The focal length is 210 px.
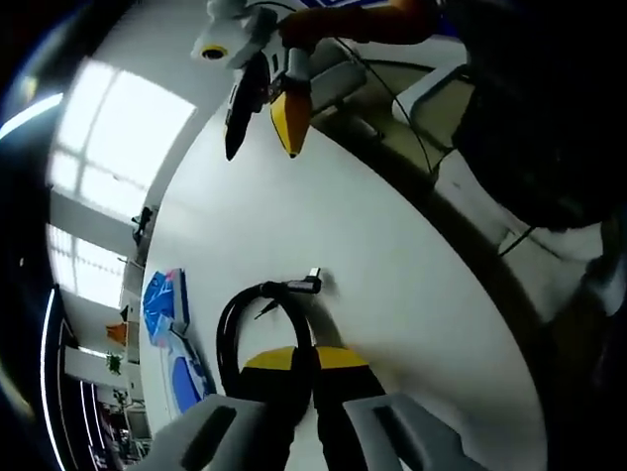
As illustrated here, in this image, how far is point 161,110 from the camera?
1.455 metres

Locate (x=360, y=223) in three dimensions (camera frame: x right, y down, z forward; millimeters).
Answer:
(32, -8, 143)

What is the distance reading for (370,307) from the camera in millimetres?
117

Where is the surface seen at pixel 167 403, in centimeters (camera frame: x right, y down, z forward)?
(-34.7, 38.9, 28.3)

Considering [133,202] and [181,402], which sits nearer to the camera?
[181,402]

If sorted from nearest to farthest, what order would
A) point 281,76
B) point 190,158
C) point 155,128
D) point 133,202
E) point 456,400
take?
point 456,400
point 281,76
point 190,158
point 155,128
point 133,202

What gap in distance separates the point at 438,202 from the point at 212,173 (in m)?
0.497

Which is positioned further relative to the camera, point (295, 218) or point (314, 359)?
point (295, 218)

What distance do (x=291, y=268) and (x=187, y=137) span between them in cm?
236.2

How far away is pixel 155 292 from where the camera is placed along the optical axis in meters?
0.290

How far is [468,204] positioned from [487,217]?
0.044 metres

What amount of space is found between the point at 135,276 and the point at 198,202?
252.0 cm

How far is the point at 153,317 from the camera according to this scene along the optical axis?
0.841ft

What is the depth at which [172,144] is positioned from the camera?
176.0 cm

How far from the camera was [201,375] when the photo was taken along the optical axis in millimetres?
185

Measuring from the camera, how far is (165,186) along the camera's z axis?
6.690 ft

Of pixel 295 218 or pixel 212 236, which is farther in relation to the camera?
pixel 212 236

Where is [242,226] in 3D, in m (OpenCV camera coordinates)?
(-0.088, -0.012, 0.249)

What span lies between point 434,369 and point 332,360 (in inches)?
2.23

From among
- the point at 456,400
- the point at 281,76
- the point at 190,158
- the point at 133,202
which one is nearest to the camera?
the point at 456,400

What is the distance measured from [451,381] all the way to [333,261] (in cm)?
11.0

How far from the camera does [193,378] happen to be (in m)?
0.190

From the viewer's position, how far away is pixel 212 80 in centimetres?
147.4
